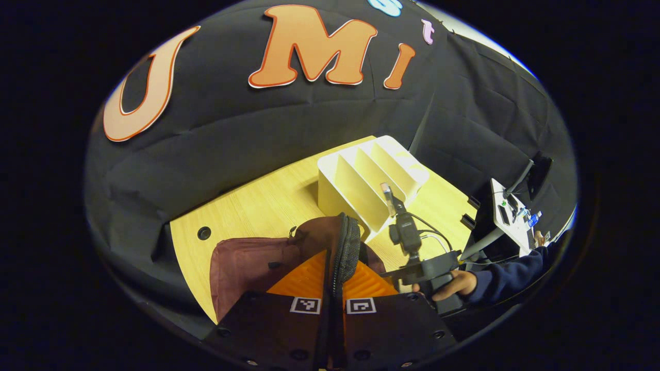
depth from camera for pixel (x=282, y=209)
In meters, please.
0.505
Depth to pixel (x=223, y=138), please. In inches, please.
13.2
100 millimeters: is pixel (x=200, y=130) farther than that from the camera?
Yes
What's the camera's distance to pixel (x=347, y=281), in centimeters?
9.2
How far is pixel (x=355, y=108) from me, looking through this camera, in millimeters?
578
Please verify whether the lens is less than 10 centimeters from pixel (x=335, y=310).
Yes
